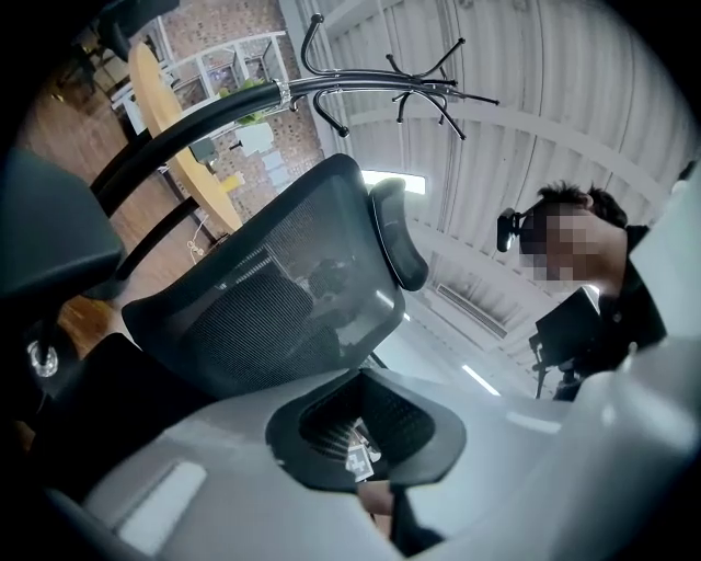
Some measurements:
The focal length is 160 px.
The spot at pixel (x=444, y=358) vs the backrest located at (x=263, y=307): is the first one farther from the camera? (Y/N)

Y

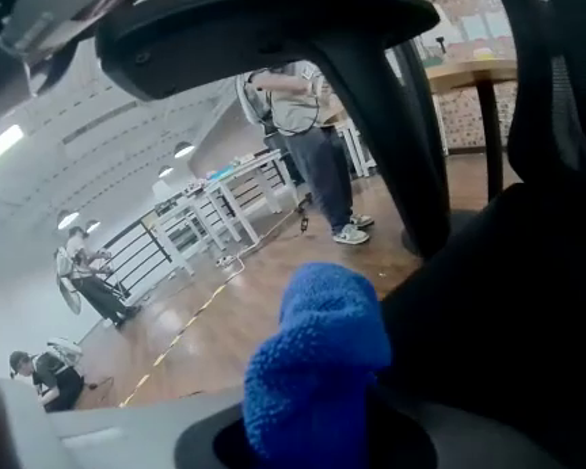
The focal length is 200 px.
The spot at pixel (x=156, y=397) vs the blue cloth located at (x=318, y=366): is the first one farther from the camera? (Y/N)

Y

